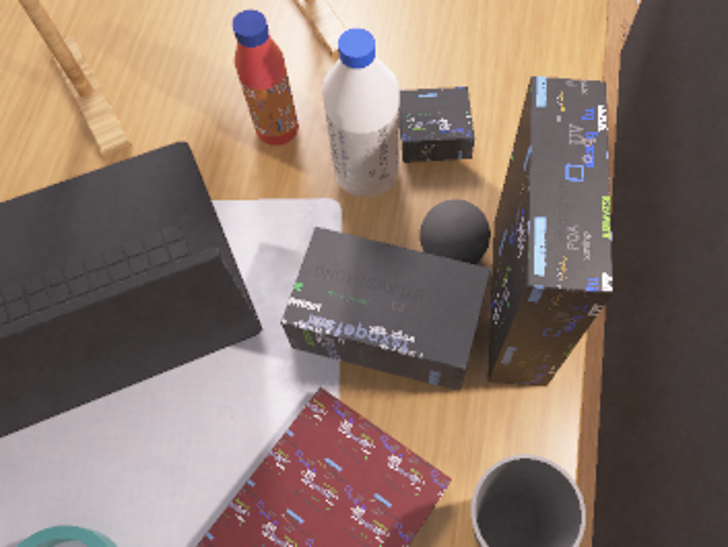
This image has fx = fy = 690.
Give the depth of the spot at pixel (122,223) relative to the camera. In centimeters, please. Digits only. 69.2
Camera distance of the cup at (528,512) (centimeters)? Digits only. 56.2
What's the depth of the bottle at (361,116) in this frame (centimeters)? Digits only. 59.7
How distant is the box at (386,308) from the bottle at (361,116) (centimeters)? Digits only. 16.4
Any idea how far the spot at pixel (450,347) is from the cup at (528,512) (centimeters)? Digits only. 15.7
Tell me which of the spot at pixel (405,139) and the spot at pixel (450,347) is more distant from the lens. spot at pixel (405,139)
